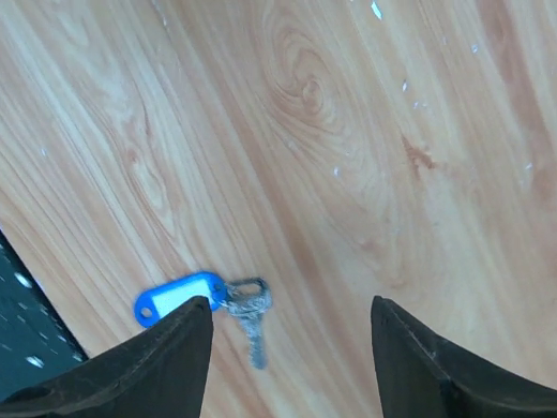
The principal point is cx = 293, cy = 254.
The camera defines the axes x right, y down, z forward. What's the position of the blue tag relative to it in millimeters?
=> (-69, 23, 238)
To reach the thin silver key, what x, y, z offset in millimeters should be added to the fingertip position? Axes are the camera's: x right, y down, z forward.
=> (-17, 6, 95)
